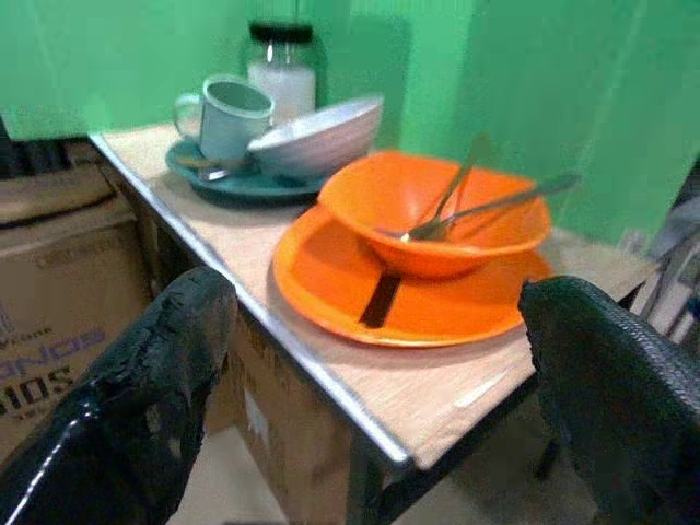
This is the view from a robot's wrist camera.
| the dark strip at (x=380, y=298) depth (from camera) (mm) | 325 |
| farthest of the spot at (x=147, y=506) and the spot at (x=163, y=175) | spot at (x=163, y=175) |
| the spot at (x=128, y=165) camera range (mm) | 534 |
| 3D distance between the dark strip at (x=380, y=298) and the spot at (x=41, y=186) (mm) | 847 |
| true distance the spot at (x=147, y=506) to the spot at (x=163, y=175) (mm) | 500 |
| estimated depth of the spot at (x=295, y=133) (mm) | 513 |
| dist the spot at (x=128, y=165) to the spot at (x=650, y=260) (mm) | 571 |
